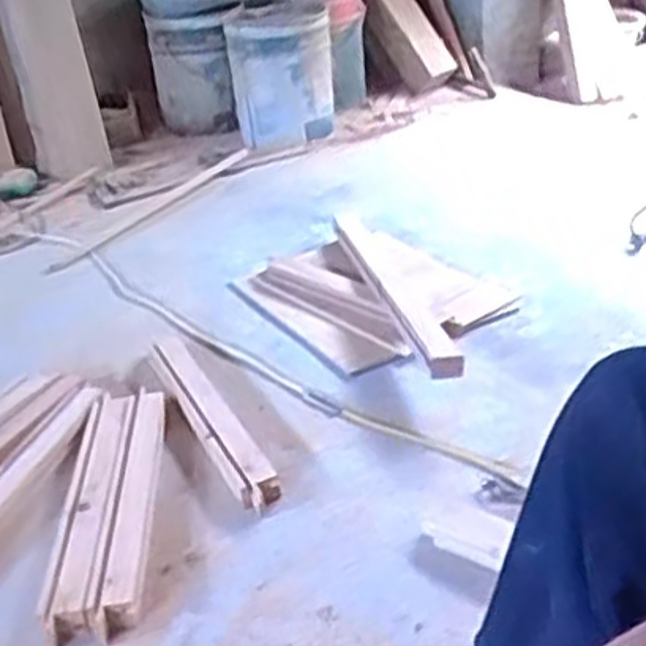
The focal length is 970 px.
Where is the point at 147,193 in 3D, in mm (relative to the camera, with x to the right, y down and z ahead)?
(-439, -325, 2427)

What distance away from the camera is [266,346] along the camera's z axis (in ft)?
5.755

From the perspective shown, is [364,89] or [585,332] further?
[364,89]

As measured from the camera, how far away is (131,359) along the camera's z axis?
1.706m

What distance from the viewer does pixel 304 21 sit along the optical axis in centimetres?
249.3

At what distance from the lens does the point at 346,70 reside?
2.682 meters

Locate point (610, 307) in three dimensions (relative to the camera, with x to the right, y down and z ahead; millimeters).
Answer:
(529, -29, 1794)

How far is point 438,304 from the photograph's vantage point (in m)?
1.778

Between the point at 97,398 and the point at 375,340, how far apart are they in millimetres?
487

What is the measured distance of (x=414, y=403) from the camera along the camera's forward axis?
61.66 inches

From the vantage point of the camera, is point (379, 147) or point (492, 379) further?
point (379, 147)

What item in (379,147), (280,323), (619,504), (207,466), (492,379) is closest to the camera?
(619,504)

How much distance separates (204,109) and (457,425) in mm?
1337

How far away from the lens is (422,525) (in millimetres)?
1329

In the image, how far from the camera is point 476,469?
1.412 metres

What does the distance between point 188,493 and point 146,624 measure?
0.790 feet

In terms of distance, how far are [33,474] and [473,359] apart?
738 millimetres

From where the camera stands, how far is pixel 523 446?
1469 mm

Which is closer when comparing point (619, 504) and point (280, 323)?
point (619, 504)

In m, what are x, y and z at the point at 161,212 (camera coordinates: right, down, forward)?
(-0.388, -0.267, 2.336)

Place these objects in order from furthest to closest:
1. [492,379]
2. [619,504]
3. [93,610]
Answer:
[492,379], [93,610], [619,504]

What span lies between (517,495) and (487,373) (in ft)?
1.003

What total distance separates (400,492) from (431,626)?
261mm
